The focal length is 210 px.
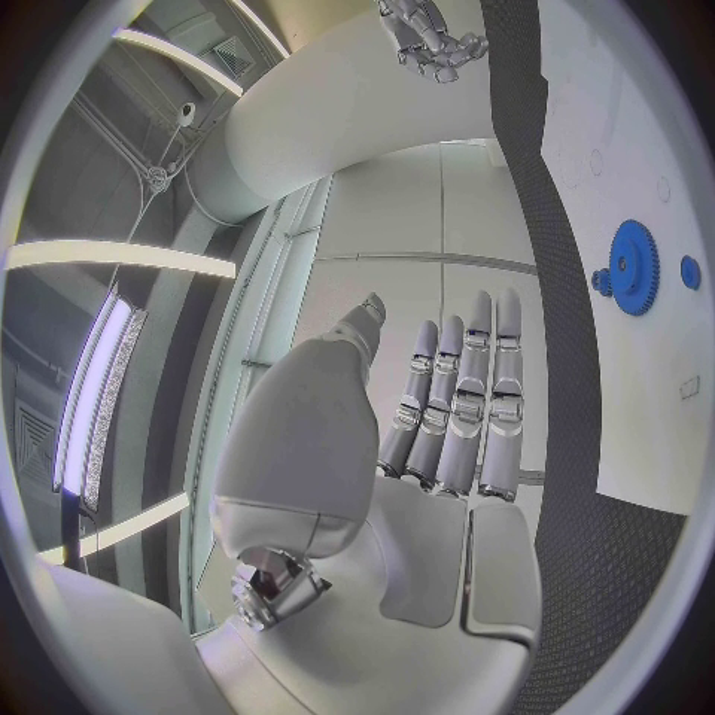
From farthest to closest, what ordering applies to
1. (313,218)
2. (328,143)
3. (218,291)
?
1. (313,218)
2. (218,291)
3. (328,143)

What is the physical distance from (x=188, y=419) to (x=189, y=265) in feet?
3.405

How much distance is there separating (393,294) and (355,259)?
36.1 centimetres

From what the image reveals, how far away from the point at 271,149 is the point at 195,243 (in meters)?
1.011

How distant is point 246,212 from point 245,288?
58.5 centimetres

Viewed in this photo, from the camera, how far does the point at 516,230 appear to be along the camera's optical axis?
878 millimetres

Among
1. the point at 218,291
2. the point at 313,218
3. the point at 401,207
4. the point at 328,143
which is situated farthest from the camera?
the point at 313,218

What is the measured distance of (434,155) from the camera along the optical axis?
117.3 cm

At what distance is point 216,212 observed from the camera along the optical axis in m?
1.429

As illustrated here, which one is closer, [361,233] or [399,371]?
[399,371]

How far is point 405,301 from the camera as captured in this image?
3.580ft

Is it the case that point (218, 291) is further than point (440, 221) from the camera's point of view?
Yes

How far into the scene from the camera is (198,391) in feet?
4.507

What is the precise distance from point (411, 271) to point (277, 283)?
1.513 m

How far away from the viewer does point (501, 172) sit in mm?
944

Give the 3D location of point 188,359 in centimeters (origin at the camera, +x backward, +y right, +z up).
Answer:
(-141.7, -152.0, -0.1)

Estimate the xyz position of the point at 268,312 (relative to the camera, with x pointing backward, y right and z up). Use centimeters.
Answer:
(-199.2, -96.9, 40.0)

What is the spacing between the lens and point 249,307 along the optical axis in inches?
72.74

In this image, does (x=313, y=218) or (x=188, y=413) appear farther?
(x=313, y=218)

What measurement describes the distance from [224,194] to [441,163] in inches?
68.98

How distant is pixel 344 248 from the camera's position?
4.428ft

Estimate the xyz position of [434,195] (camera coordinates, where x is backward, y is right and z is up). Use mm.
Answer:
(-1122, 477, 858)

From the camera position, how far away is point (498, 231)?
0.923m
